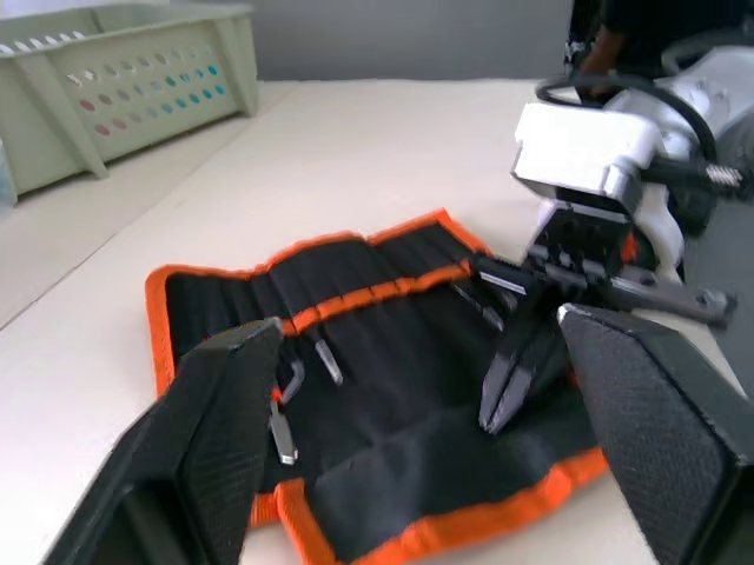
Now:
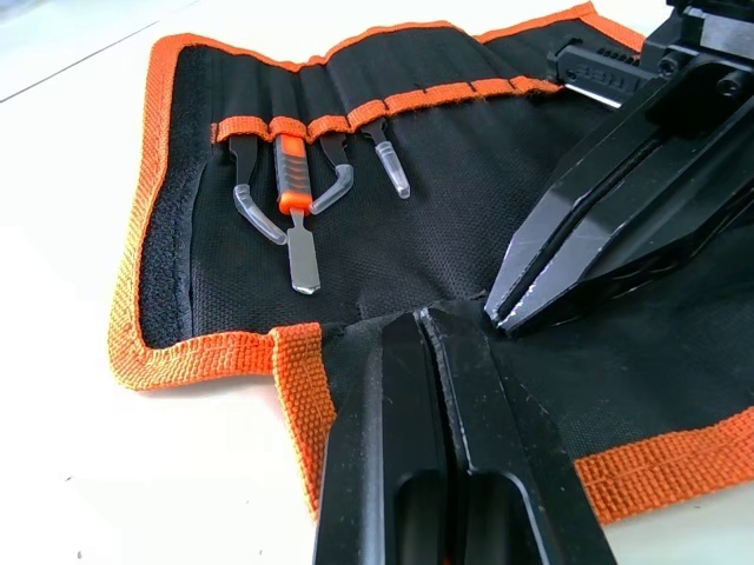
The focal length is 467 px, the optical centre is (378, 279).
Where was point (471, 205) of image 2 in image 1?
[379, 387]
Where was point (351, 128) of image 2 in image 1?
[297, 332]
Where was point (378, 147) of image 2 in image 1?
[317, 345]
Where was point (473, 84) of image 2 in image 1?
[372, 288]
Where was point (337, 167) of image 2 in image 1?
[292, 364]
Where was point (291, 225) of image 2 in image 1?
[271, 413]
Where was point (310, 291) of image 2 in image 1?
[291, 461]
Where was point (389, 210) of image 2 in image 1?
[329, 396]
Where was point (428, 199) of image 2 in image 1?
[352, 385]
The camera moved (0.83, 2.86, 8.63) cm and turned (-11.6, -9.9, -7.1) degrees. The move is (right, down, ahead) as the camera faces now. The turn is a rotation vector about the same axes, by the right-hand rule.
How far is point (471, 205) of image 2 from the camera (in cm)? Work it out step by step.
Match in image 1: (379, 387)
Lens distortion: small
Without the rotation = (379, 387) rotated by (11.6, 9.9, 7.1) degrees = (452, 296)
Disparity in y = 296 - 205 = 91 px
Pixels from centre = 296 - 279 = 17 px
Depth = (focal length * move down - pixels from centre * move ahead) / disparity = (467 * 2.86 - 17 * 8.63) / 91 = (1335.62 - 146.71) / 91 = 1188.91 / 91 = 13.1 cm
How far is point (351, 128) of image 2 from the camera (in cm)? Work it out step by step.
Match in image 1: (297, 332)
Lens distortion: small
Without the rotation = (297, 332) rotated by (11.6, 9.9, 7.1) degrees = (379, 232)
Disparity in y = 232 - 128 = 104 px
Pixels from centre = 232 - 279 = -47 px
Depth = (focal length * move down - pixels from centre * move ahead) / disparity = (467 * 2.86 - (-47) * 8.63) / 104 = (1335.62 - (-405.61)) / 104 = 1741.23 / 104 = 16.7 cm
